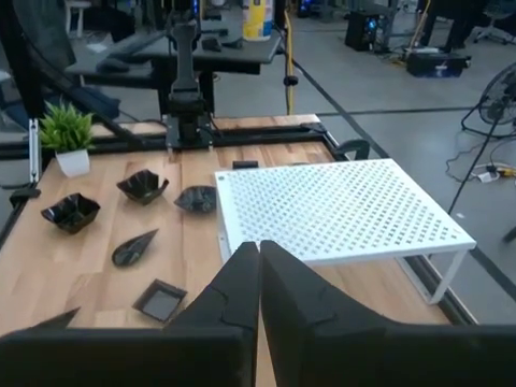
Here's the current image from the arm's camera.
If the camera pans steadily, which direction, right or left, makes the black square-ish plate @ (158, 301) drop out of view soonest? Right
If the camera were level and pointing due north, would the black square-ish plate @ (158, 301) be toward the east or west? West
